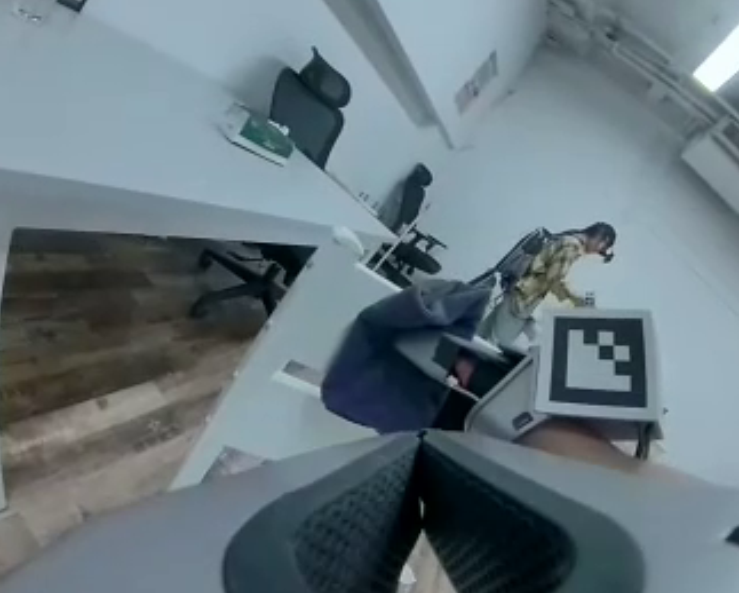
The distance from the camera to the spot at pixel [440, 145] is 313.9 centimeters.
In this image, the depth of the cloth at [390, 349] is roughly 27.3 centimeters.
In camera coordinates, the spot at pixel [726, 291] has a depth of 230.2 centimeters.
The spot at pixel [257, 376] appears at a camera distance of 28.9 centimeters.
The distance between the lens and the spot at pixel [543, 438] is 16.1 centimeters.
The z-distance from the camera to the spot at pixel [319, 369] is 29.6 centimeters.
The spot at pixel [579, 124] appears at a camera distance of 273.6 centimeters.
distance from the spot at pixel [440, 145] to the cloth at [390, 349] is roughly 331.7 centimeters
